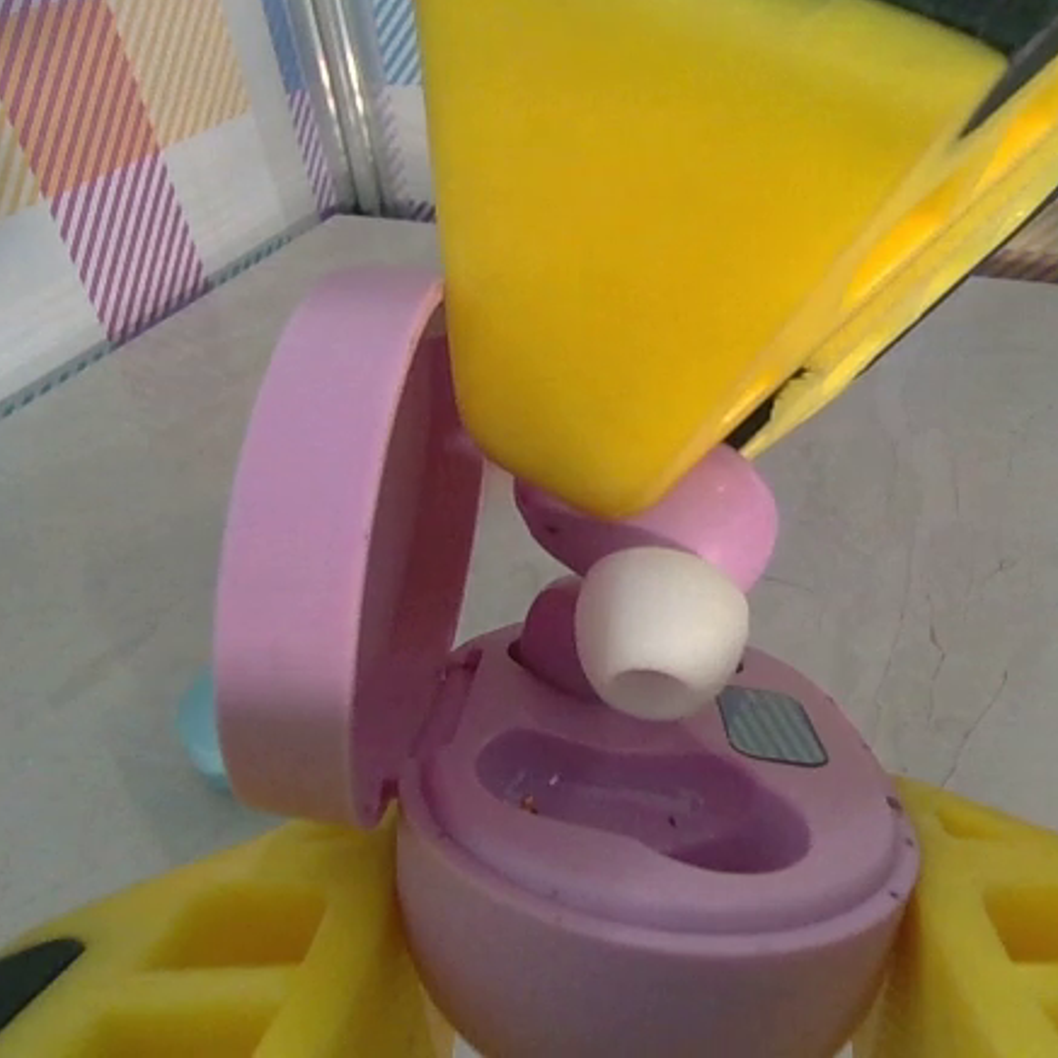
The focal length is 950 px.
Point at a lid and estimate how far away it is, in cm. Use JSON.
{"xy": [349, 531], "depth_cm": 5.0}
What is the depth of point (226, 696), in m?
0.05
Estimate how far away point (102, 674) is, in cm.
33.0
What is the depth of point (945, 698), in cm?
30.4
